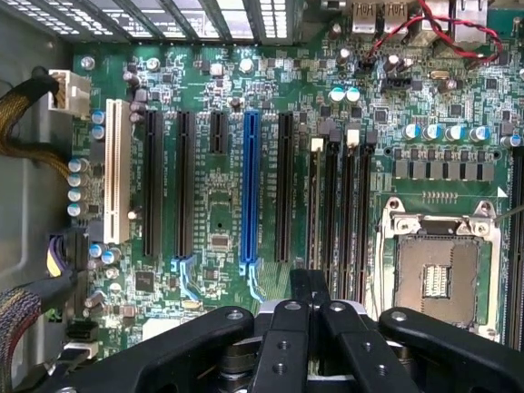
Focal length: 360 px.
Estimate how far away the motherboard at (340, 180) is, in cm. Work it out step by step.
Real span ~ 27.2 cm
Opposite edges: (70, 192), (511, 174)
Span in the image = sqrt((511 - 70)**2 + (192 - 174)**2) = 441 px
Depth = focal length * real span / span in the image = 360 * 27.2 / 441 = 22.2 cm
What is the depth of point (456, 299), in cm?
22.0
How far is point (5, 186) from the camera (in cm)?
18.6
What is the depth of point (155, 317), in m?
0.228
